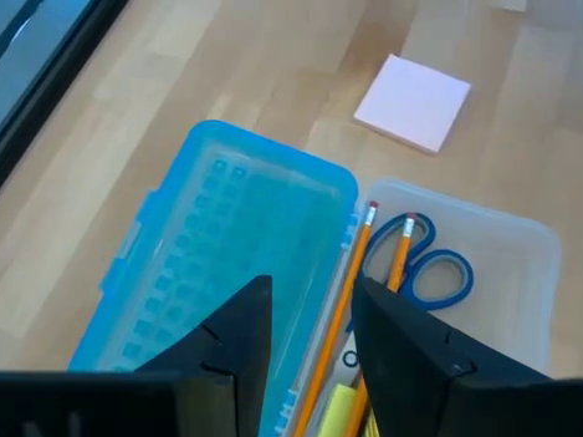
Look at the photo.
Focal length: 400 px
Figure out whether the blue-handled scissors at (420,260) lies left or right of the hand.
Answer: right
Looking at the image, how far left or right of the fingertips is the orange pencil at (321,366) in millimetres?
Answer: 19 mm to the right
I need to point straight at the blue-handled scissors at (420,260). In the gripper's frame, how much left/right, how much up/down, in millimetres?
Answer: 94 mm to the right and 66 mm down
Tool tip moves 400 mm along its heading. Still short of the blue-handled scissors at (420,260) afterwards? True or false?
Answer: false
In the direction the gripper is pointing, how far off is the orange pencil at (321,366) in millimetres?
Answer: roughly 127 mm
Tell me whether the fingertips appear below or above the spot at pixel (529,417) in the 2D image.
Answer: above
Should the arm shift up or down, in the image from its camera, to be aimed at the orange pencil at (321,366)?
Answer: down
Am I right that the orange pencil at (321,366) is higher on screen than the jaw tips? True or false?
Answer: false
